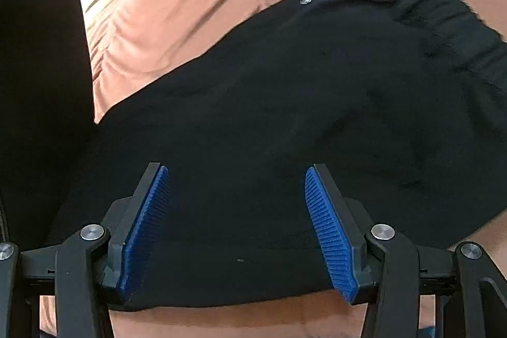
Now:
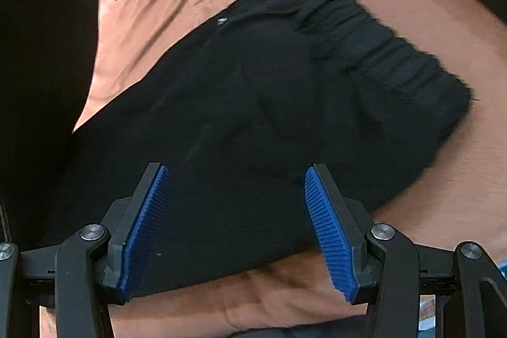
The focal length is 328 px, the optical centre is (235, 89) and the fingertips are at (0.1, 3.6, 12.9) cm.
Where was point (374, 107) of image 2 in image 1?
[490, 111]
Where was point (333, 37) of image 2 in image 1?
[439, 33]
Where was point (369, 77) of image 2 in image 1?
[481, 80]
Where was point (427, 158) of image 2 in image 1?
out of view
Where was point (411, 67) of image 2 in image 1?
out of view
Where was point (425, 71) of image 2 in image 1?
out of view
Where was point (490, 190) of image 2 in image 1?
out of view
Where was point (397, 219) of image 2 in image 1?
[492, 231]
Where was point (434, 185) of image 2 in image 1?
out of view
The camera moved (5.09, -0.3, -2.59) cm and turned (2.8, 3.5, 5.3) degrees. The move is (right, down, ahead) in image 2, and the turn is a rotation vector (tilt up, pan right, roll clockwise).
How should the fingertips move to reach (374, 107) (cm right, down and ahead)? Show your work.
Same point in image 1: (490, 111)
Lens distortion: too large to triangulate
Estimated depth ≈ 18.4 cm
Right of the camera ≈ 8.3 cm
Down from the camera ≈ 1.1 cm
From the fingertips = (right, down, depth) - fingertips = (8.3, 1.1, 18.4) - (0.1, 3.6, 12.9) = (8.2, -2.5, 5.5) cm
If I closed now, would that point be between the fingertips? no
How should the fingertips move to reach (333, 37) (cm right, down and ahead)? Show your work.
Same point in image 1: (439, 33)
Lens distortion: too large to triangulate
Estimated depth ≈ 23.2 cm
Right of the camera ≈ 7.2 cm
Down from the camera ≈ -3.8 cm
From the fingertips = (right, down, depth) - fingertips = (7.2, -3.8, 23.2) - (0.1, 3.6, 12.9) = (7.1, -7.4, 10.3) cm
If I closed now, would that point be between the fingertips? no
